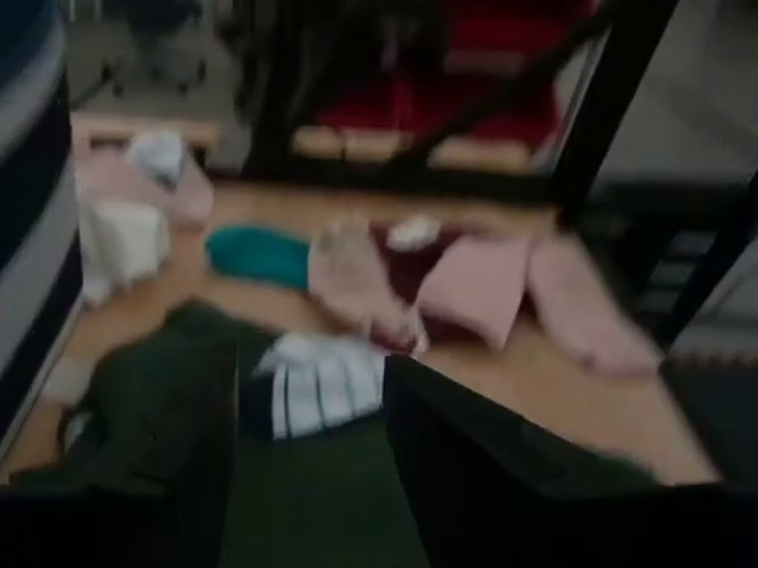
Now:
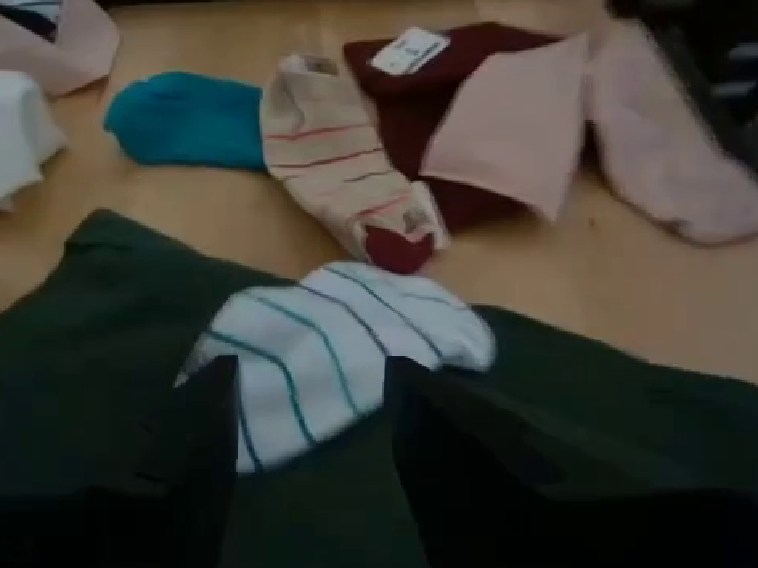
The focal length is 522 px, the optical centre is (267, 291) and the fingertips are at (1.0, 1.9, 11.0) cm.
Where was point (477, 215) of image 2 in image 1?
[448, 336]
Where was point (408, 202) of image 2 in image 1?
[403, 319]
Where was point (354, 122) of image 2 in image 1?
[371, 267]
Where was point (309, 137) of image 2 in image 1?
[340, 272]
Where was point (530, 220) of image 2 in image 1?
[485, 344]
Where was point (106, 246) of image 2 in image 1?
[198, 313]
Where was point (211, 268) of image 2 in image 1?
[266, 332]
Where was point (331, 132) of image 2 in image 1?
[356, 271]
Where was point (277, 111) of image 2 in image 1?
[321, 253]
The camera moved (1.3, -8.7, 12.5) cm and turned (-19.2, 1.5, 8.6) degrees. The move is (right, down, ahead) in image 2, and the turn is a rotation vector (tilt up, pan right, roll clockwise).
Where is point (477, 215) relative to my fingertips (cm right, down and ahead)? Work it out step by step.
In image 1: (448, 336)
Lens distortion: small
Corrected for the turn = (448, 336) rotated by (19.2, -1.5, -8.6) degrees = (430, 131)
Parallax in y = 131 - 215 = -84 px
Pixels from centre = 131 - 291 = -160 px
Depth = (focal length * move down - pixels from centre * move ahead) / parallax = (522 * (-8.7) - (-160) * 12.5) / (-84) = (-4541.4 - (-2000)) / (-84) = -2541.4 / (-84) = 30.3 cm
Right of the camera = (x - centre x) * depth / focal length = (477 - 267) * 30.3 / 522 = 12.2 cm
Down from the camera = (y - centre y) * depth / focal length = (215 - 291) * 30.3 / 522 = -4.4 cm
Offset = (right, down, depth) - fingertips = (12.2, -4.4, 30.3) - (1.0, 1.9, 11.0) = (11.2, -6.3, 19.3) cm
Between the fingers? no
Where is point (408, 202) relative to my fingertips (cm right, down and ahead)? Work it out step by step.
In image 1: (403, 319)
Lens distortion: small
Corrected for the turn = (403, 319) rotated by (19.2, -1.5, -8.6) degrees = (384, 120)
Parallax in y = 120 - 202 = -82 px
Pixels from centre = 120 - 291 = -171 px
Depth = (focal length * move down - pixels from centre * move ahead) / parallax = (522 * (-8.7) - (-171) * 12.5) / (-82) = (-4541.4 - (-2137.5)) / (-82) = -2403.9 / (-82) = 29.3 cm
Right of the camera = (x - centre x) * depth / focal length = (408 - 267) * 29.3 / 522 = 7.9 cm
Down from the camera = (y - centre y) * depth / focal length = (202 - 291) * 29.3 / 522 = -5.0 cm
Offset = (right, down, depth) - fingertips = (7.9, -5.0, 29.3) - (1.0, 1.9, 11.0) = (6.9, -6.9, 18.3) cm
Between the fingers? no
